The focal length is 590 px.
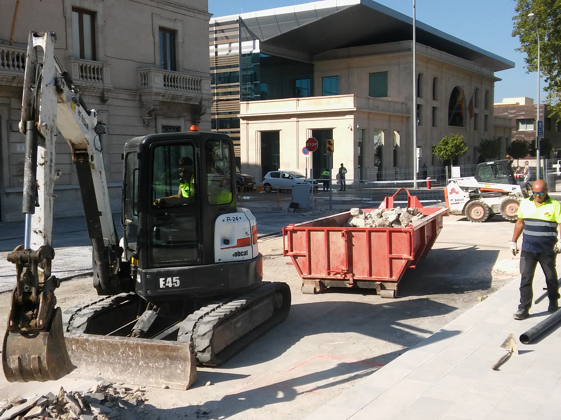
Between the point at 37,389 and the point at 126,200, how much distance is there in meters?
2.20

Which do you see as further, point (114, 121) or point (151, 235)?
point (114, 121)

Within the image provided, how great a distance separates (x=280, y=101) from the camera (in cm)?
4319

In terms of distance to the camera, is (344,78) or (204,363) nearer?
(204,363)

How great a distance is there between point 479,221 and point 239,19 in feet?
109

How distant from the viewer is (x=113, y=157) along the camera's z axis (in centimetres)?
2303

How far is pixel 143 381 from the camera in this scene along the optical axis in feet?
19.5

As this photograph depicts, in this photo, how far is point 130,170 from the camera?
682cm

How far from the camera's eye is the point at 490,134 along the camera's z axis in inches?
2588

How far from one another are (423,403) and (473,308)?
3.68m

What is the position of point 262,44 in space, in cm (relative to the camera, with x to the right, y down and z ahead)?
(-147, -1340, 4815)

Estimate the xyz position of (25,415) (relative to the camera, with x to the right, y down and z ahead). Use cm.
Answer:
(-215, 174, 505)

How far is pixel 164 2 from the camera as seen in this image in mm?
24709

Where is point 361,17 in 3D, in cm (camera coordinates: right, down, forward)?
(617, -1478, 4545)

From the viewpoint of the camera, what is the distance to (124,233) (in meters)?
6.92

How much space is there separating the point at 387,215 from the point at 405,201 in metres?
17.6

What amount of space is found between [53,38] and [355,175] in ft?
123

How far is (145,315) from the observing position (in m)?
6.85

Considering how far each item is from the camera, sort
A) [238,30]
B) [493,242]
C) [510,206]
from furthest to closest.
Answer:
1. [238,30]
2. [510,206]
3. [493,242]

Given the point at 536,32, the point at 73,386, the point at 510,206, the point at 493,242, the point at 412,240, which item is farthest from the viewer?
the point at 536,32

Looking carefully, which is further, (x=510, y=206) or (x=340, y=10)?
(x=340, y=10)

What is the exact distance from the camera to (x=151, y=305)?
7.02 m

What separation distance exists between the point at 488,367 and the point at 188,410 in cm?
307
